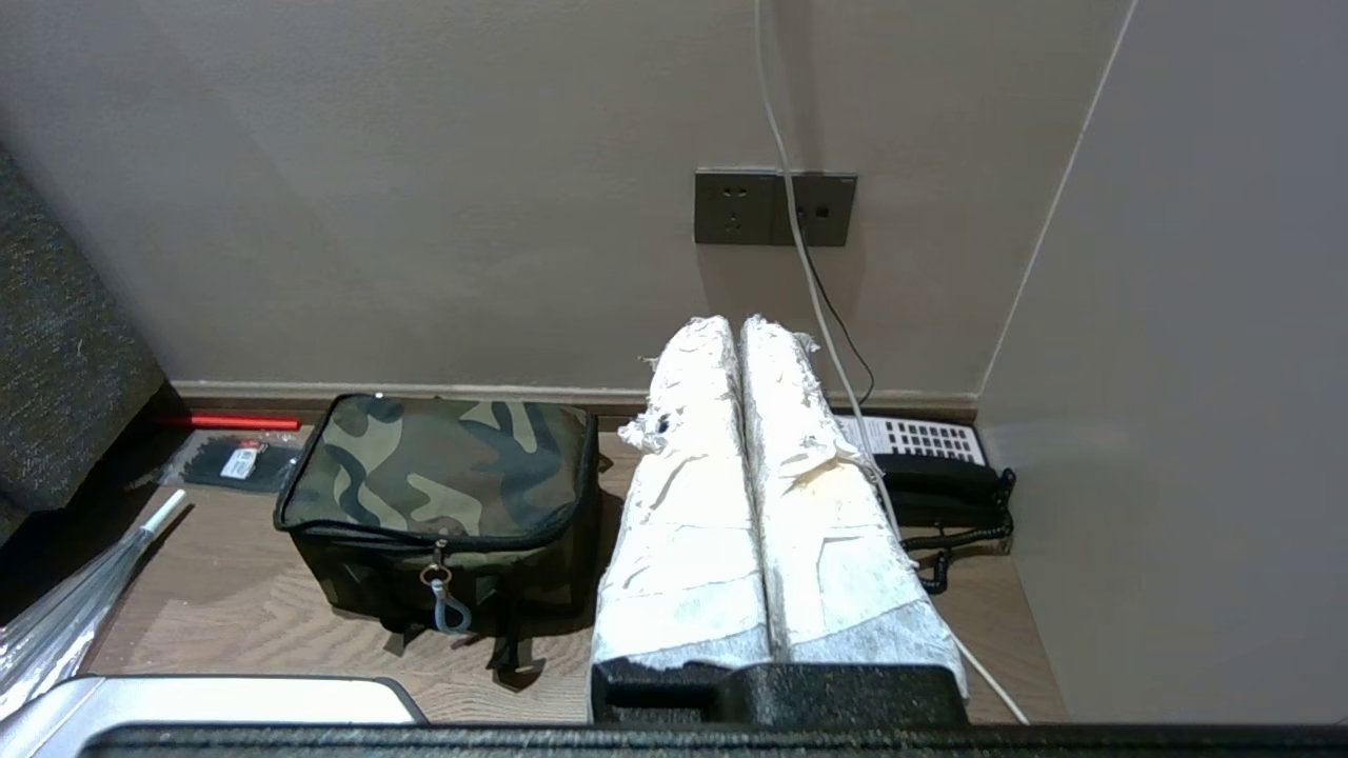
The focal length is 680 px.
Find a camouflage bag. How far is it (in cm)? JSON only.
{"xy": [437, 503], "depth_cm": 72.4}
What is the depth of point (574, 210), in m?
0.787
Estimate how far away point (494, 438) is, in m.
0.776
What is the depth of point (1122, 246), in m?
0.641
